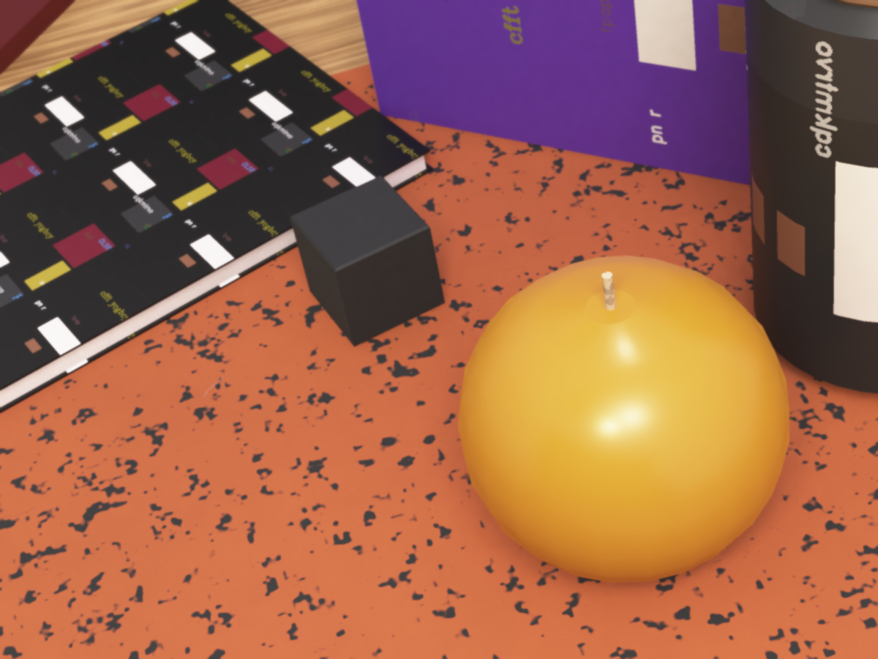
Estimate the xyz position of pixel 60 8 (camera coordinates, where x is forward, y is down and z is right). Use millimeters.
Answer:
(697, -133, -156)

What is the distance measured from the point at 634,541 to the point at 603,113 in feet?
0.658

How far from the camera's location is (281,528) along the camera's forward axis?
18.68 inches

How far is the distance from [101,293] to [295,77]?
12.4 cm

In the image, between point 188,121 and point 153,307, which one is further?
point 188,121

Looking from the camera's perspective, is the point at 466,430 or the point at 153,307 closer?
the point at 466,430

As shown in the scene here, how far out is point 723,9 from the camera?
1.672ft

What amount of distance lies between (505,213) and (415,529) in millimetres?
136

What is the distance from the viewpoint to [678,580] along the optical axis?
1.446 ft

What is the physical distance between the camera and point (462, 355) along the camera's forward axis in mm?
514

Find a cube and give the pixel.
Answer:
(368,260)

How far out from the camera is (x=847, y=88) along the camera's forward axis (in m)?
0.404

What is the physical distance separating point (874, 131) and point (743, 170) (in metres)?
0.139

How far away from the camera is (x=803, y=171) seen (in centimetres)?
43.1

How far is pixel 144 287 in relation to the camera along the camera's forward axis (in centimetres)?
54.7

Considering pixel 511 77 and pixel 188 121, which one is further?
pixel 188 121

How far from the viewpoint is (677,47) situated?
1.731ft

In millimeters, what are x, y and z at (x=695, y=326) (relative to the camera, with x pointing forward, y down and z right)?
(403, -1, 61)
